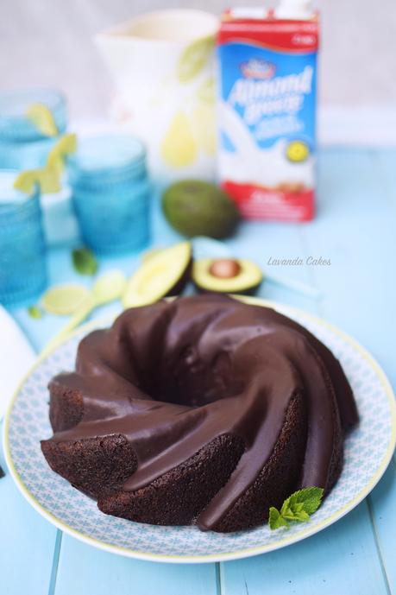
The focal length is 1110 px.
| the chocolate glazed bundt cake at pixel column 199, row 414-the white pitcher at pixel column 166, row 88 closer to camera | chocolate glazed bundt cake |
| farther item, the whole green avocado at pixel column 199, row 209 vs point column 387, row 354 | whole green avocado at pixel column 199, row 209 |
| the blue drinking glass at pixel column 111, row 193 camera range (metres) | 1.18 |
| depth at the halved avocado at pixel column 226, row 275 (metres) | 1.09 |
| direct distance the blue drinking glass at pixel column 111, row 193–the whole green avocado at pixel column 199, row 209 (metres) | 0.09 |
